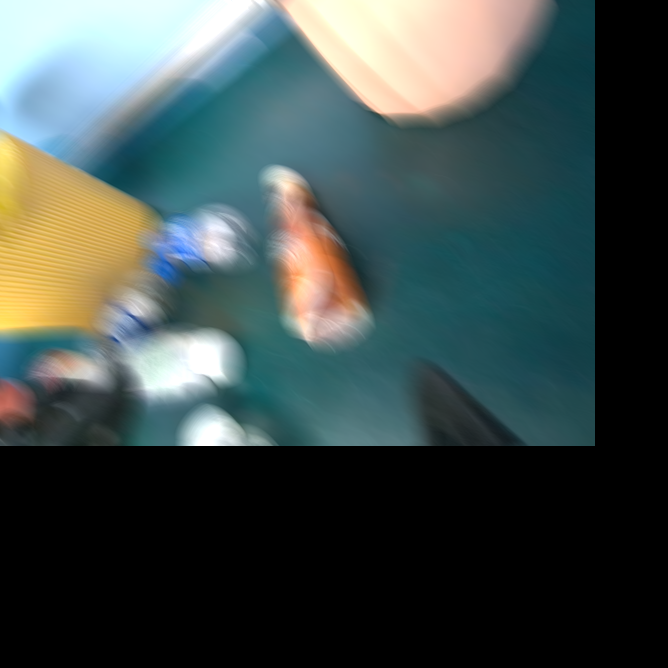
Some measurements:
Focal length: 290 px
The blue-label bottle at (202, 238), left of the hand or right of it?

Left.

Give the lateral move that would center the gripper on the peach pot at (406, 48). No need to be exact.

Right by 9 centimeters.

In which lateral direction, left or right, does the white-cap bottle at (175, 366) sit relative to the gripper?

Left.

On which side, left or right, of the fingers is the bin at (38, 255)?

Left.

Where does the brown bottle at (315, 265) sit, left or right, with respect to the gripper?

Right.

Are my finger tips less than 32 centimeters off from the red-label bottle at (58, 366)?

No.

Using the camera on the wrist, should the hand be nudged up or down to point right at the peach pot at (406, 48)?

Up.

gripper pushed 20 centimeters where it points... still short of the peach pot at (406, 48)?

No.

